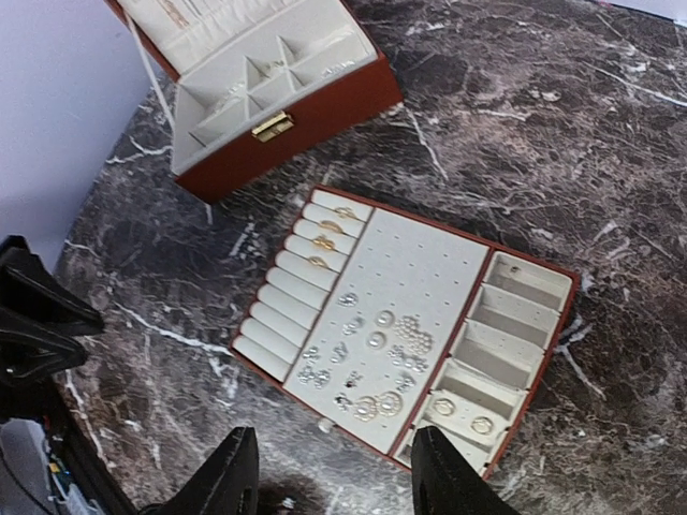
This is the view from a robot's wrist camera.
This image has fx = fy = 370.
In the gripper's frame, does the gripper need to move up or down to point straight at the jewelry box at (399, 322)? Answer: Down
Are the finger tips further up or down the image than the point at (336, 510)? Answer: Up
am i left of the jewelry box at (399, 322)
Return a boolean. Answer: True
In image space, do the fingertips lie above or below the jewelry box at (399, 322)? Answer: Below
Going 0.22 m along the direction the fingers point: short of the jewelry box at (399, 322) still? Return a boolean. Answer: False
